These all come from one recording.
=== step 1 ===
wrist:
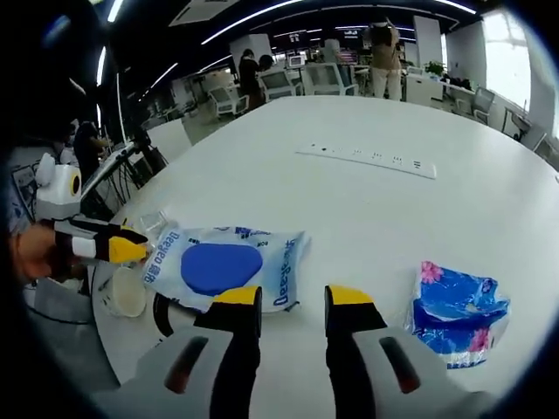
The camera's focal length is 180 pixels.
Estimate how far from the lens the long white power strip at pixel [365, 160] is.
12.9 inches
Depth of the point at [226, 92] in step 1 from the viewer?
100.1 inches
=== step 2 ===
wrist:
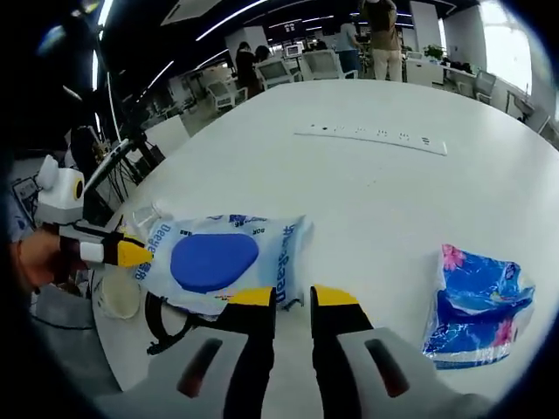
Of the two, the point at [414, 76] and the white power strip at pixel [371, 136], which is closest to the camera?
the white power strip at pixel [371, 136]
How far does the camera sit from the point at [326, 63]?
74.3 inches
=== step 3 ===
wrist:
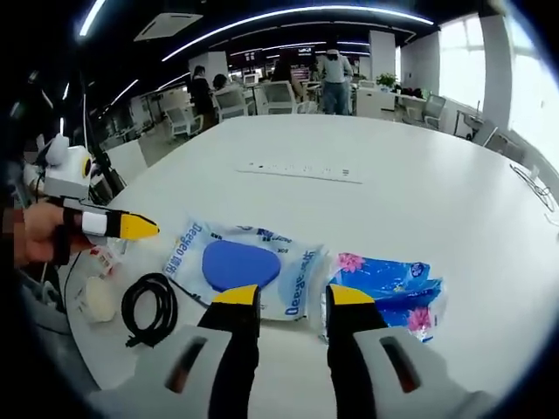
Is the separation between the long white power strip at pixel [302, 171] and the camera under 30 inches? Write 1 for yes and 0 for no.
1
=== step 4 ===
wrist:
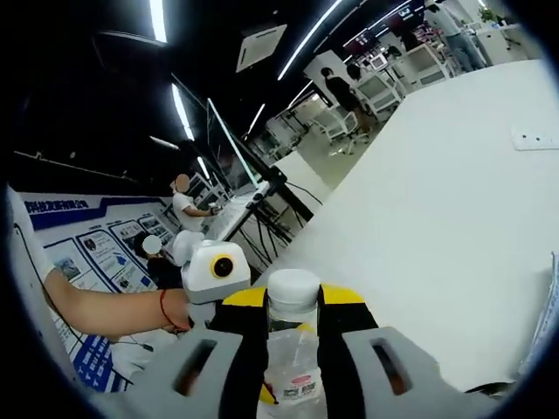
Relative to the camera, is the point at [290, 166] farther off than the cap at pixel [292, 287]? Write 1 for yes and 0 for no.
1
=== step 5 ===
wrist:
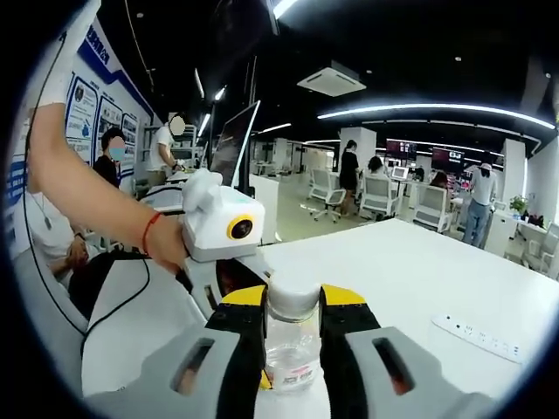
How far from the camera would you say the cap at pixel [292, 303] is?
3.9 inches
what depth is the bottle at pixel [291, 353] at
7.6 inches
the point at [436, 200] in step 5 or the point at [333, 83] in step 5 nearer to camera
the point at [436, 200] in step 5
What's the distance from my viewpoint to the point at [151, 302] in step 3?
7.0 inches
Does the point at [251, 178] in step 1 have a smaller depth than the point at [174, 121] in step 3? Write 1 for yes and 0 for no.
1
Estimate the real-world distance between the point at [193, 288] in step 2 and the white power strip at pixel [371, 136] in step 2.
13.5 inches
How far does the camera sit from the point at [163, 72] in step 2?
134.9 inches
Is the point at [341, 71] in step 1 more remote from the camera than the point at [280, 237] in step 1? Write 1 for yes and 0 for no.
1
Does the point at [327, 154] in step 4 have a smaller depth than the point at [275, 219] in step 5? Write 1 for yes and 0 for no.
0
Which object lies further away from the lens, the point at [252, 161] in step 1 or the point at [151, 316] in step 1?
the point at [252, 161] in step 1
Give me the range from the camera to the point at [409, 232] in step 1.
7.8 inches
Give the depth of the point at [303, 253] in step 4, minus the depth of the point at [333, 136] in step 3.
-7.2 inches
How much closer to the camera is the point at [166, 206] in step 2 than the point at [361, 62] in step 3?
142.1 inches
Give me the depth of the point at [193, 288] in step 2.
5.7 inches
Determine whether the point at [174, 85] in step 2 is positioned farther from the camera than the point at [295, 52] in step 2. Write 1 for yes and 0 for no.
1
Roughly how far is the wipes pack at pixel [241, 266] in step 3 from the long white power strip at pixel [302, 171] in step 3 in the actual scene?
10.1 inches
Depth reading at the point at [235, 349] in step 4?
1.9 inches
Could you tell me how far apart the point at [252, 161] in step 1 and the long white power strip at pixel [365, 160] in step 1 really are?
9.7 inches
